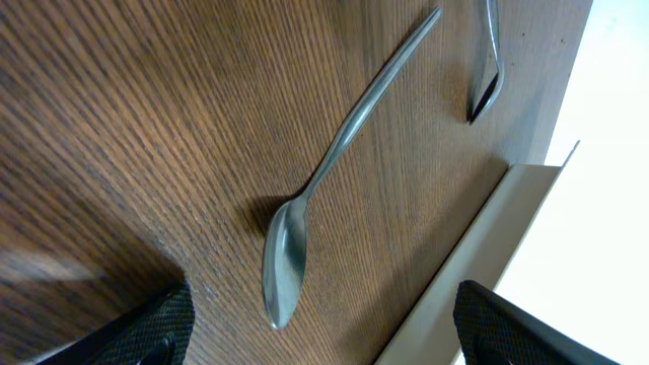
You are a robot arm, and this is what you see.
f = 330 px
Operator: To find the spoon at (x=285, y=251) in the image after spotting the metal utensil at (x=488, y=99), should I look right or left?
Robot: left
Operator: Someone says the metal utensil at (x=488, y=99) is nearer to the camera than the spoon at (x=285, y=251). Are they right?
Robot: no
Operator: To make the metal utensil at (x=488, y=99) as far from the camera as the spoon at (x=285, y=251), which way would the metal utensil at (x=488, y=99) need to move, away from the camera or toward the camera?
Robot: toward the camera
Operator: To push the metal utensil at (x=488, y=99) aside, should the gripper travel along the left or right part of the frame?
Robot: right
